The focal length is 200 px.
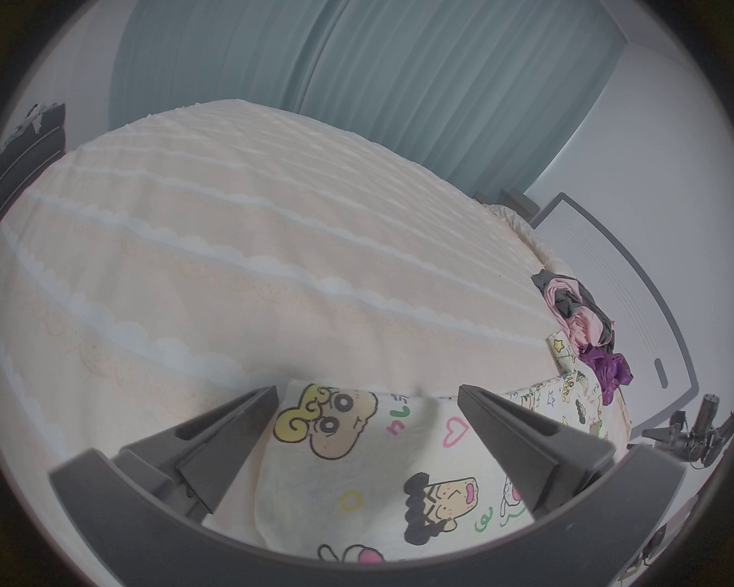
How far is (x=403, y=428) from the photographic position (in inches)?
4.01

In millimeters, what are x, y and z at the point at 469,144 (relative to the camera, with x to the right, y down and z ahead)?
(659, -947, 984)

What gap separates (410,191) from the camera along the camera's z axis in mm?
428

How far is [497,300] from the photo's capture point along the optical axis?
269 millimetres

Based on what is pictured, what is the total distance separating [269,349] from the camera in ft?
0.33

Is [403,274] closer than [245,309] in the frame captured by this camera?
No

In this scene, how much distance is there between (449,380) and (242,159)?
35.6 centimetres

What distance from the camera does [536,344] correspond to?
0.25 meters

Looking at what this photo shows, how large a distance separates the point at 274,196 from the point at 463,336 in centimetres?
24.3

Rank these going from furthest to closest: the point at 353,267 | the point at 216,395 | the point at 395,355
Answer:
the point at 353,267, the point at 395,355, the point at 216,395

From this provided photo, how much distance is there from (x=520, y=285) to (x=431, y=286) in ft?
1.12

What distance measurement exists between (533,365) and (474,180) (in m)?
1.44

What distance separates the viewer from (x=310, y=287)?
13.8cm

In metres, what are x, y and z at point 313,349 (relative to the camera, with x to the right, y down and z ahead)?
(-0.030, 0.033, 0.112)

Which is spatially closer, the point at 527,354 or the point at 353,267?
the point at 353,267

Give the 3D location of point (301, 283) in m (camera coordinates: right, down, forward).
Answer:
(-0.045, -0.007, 0.137)

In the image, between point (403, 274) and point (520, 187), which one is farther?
point (520, 187)

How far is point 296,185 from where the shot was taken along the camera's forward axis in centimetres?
22.3

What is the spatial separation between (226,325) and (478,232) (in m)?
0.58

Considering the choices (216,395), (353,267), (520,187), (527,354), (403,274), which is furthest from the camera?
(520,187)

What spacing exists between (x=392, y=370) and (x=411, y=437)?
0.142 feet

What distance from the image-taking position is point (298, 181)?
23.3cm

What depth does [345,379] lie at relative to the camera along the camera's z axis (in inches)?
4.27
